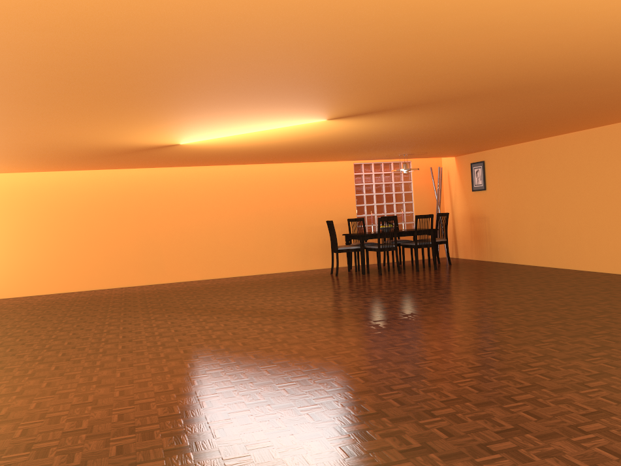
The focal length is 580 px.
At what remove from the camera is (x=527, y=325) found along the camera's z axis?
4236 mm

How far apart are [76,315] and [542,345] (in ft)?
15.2

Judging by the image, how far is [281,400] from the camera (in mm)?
2871

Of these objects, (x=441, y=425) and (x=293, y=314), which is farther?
(x=293, y=314)

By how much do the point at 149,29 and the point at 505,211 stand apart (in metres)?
7.15

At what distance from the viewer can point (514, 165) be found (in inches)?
327

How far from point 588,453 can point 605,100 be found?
3.76 meters

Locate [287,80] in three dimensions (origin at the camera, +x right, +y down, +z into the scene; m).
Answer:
(-0.14, -0.91, 3.43)

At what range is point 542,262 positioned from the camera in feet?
25.9

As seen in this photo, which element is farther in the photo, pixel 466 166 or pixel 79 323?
pixel 466 166

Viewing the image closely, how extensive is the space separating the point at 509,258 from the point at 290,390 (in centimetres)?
633

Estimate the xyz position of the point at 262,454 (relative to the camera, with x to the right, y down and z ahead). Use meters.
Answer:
(-0.18, 0.85, 2.24)

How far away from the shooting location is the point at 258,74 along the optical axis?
324 cm

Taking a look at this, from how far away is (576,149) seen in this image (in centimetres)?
716

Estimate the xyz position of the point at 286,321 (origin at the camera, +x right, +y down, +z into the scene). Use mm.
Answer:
(-208, 765, 4992)

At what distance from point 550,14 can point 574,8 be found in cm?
10

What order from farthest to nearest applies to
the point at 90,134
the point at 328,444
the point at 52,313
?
1. the point at 52,313
2. the point at 90,134
3. the point at 328,444

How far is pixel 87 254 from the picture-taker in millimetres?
8445

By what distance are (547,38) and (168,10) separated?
6.13 ft

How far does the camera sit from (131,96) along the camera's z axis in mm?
3596

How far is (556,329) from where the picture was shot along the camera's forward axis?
13.3ft

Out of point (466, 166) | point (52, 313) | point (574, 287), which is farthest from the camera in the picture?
point (466, 166)

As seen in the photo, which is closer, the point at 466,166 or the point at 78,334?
the point at 78,334
